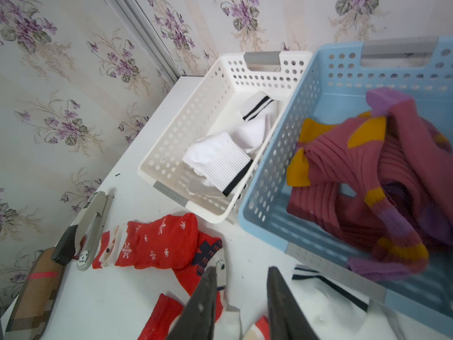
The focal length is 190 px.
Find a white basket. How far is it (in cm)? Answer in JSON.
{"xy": [209, 115], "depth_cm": 43.1}
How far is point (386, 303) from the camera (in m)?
0.142
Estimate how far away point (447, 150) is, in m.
0.223
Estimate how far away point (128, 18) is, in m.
0.514
